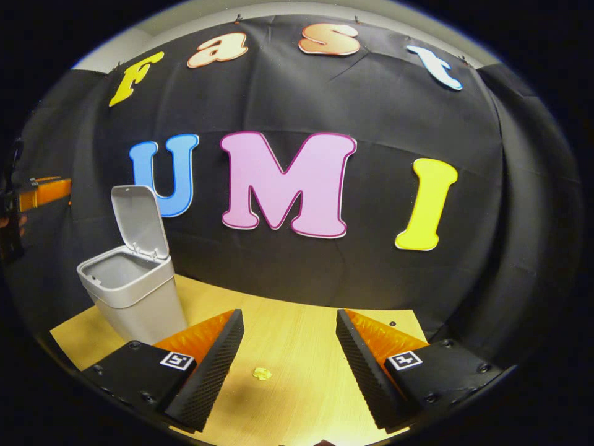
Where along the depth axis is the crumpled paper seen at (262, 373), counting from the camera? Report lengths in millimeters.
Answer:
About 368mm
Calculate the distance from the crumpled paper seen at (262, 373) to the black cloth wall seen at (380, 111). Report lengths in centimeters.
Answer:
About 84.8cm
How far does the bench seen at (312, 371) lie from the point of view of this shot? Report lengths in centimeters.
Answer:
About 39.1cm
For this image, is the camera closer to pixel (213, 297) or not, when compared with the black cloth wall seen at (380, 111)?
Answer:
No
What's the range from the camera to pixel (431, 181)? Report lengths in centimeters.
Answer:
About 46.9cm
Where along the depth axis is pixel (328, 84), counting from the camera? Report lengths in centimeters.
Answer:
About 41.0cm
